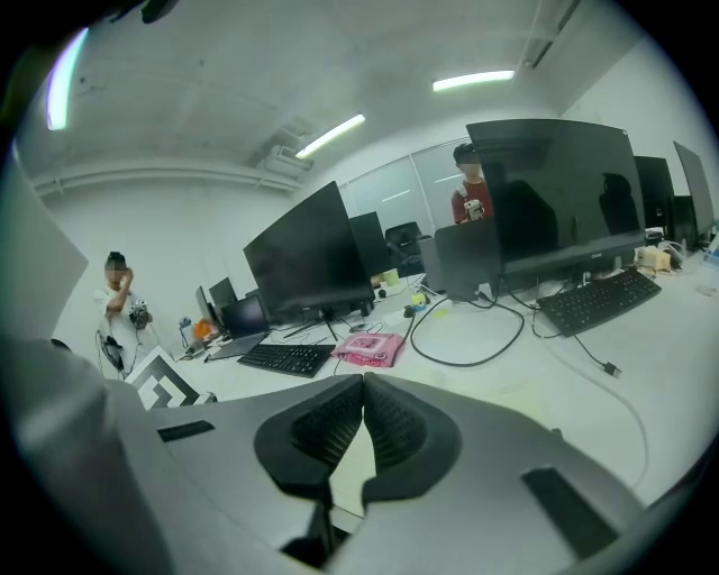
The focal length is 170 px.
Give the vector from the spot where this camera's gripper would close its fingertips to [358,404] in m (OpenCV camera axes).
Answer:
(0.004, 0.018, -0.011)

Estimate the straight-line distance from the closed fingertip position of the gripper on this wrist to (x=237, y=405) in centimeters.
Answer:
7.0

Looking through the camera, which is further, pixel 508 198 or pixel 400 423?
pixel 508 198

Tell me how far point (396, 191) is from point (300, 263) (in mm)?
2973

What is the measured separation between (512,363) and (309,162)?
4.449 metres

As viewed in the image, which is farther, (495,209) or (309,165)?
(309,165)

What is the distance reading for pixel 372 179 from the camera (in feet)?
9.657

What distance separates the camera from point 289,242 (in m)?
0.595

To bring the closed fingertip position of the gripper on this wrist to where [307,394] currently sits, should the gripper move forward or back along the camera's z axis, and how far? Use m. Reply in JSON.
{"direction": "back", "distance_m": 0.033}

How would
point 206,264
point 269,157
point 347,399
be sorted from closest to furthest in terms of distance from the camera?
point 347,399, point 206,264, point 269,157

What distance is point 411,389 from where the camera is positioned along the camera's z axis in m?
0.079

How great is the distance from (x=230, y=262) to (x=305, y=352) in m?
2.793

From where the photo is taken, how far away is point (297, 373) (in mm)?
410

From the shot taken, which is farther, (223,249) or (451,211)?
(451,211)

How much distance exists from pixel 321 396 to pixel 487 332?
423 mm

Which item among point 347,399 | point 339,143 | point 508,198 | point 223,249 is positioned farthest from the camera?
point 339,143

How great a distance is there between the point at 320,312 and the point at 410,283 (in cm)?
55.7

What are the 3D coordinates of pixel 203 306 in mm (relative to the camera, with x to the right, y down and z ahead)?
(-1295, 123, 1090)

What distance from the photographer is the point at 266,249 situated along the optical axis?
0.678m

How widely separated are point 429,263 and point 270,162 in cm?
362.5

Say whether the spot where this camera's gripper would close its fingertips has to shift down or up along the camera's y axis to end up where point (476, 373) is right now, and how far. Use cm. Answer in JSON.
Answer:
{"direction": "down", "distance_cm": 9.6}

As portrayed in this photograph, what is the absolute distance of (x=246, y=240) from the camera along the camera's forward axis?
104.50 inches

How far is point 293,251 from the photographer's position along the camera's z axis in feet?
1.967

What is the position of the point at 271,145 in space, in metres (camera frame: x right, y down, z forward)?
(-1.816, -2.890, 2.529)

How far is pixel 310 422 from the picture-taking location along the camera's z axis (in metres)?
0.061

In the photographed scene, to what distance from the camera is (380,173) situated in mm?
2859

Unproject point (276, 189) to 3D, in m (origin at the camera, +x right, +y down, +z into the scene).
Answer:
(-1.985, -2.352, 3.357)
